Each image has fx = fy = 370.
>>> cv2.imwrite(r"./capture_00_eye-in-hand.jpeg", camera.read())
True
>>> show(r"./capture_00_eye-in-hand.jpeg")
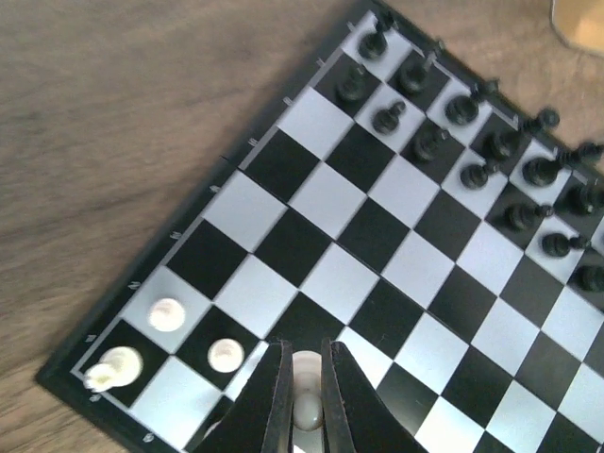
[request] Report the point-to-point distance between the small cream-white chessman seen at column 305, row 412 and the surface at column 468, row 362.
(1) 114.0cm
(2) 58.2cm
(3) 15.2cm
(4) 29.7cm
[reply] 3
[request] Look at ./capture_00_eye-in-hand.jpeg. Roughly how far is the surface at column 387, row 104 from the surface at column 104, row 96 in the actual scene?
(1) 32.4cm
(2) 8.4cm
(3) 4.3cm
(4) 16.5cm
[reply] 4
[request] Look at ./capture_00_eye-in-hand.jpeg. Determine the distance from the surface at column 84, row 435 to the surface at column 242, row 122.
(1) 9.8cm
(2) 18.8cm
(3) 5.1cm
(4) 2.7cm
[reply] 2
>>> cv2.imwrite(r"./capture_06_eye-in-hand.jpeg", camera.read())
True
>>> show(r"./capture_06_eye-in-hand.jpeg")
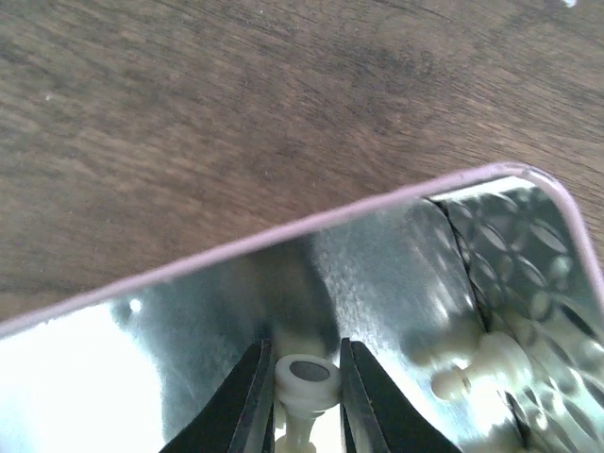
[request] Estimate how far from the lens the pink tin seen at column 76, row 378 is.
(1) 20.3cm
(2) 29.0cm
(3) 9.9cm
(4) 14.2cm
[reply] 3
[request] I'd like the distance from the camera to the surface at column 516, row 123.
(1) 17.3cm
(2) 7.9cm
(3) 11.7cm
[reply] 3
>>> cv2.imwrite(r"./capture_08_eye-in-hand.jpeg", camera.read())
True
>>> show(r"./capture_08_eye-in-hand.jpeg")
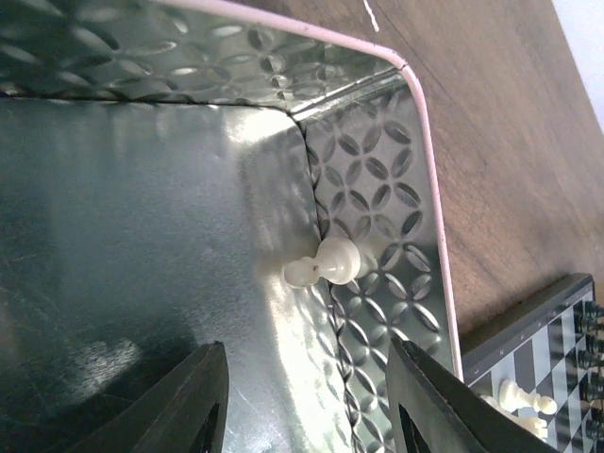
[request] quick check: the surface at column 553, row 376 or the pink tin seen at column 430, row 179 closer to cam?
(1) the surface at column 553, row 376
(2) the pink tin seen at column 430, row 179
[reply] 2
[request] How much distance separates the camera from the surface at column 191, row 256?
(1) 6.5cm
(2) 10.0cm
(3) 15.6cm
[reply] 2
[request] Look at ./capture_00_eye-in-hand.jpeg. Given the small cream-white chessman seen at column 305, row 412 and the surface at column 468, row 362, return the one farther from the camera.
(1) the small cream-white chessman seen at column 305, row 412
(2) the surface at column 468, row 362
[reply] 2
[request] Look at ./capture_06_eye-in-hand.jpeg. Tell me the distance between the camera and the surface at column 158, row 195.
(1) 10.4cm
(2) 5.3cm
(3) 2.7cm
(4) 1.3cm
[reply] 1
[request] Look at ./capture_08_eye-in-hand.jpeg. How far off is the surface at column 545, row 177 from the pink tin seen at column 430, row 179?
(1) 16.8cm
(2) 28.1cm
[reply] 2
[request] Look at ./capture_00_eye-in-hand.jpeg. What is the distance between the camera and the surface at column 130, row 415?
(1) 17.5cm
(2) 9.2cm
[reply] 1
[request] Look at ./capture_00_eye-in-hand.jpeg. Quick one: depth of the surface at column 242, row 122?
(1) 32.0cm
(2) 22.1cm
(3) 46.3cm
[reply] 2
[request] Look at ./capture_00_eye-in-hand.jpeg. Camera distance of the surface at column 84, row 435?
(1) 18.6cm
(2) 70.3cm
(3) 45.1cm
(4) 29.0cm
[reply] 1
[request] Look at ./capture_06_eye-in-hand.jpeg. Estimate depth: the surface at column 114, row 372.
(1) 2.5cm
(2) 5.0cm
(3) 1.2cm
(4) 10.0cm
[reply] 4
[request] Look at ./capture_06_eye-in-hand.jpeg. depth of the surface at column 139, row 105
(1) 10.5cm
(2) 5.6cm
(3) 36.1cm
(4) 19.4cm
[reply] 1
